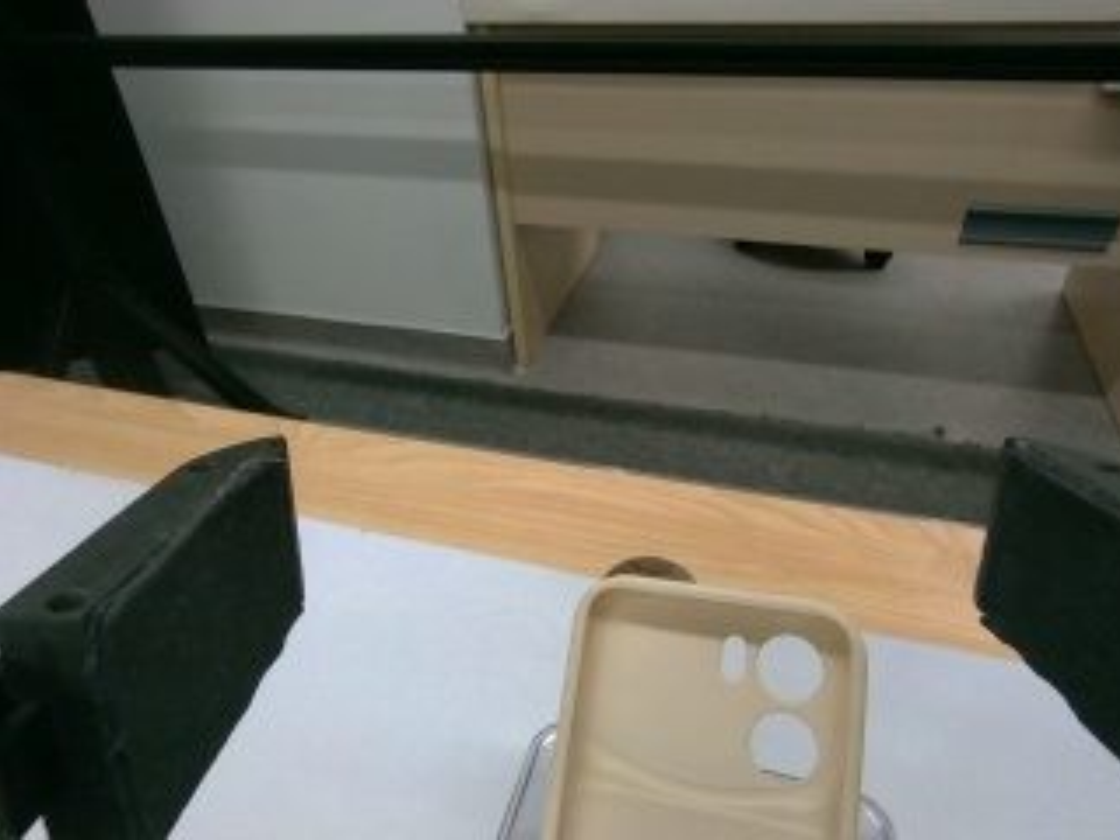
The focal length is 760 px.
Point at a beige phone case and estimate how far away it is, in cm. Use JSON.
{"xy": [712, 719], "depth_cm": 21.4}
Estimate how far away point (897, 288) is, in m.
1.873
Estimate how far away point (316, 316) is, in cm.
173.8
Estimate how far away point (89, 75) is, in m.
1.204
